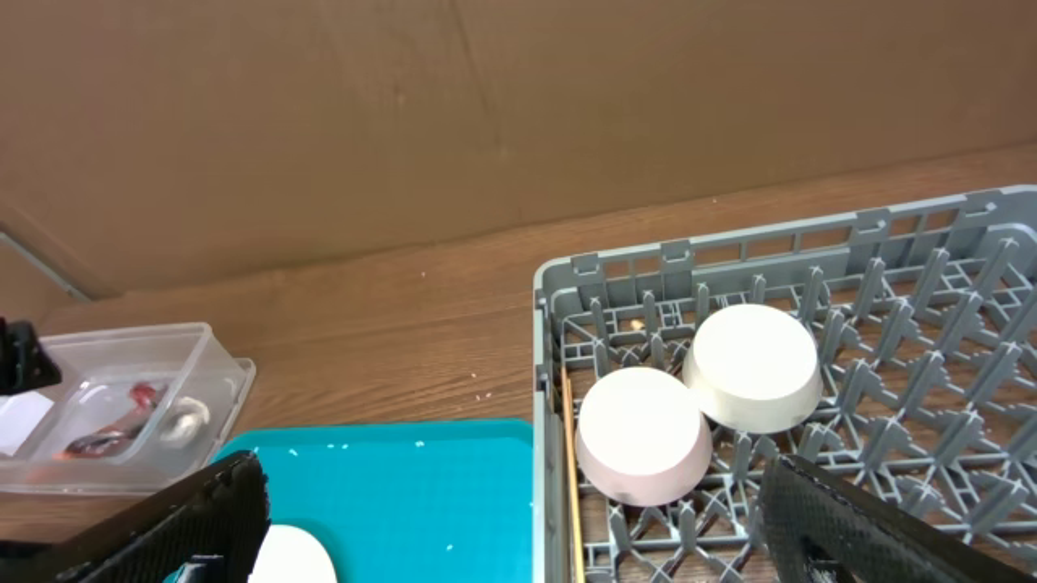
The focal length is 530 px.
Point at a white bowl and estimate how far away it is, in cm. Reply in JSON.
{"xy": [642, 431], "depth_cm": 42.4}
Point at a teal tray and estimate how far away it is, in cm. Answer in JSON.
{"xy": [409, 493], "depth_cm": 54.1}
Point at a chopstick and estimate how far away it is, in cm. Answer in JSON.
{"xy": [567, 386], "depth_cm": 55.7}
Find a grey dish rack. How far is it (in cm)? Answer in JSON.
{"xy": [901, 277], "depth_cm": 54.9}
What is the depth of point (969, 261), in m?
0.528
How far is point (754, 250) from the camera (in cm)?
55.1
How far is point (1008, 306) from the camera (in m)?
0.492
